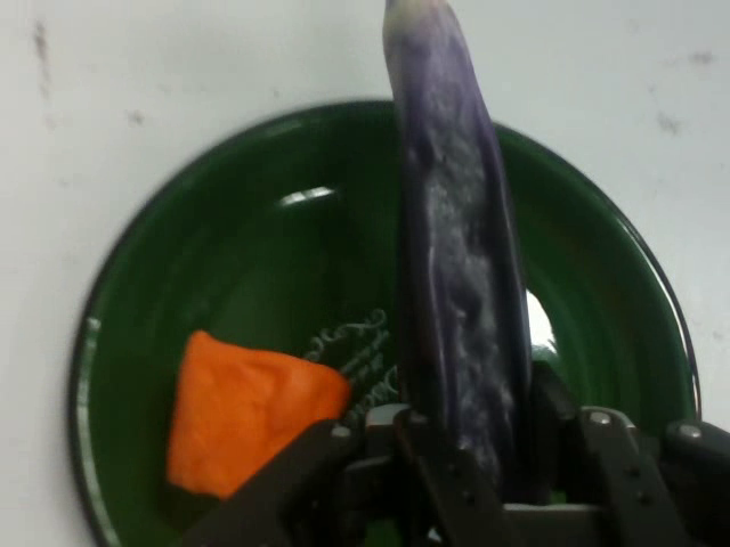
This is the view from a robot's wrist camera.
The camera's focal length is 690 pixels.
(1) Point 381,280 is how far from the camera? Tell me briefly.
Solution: It's 11.2 in away.
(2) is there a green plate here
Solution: Yes
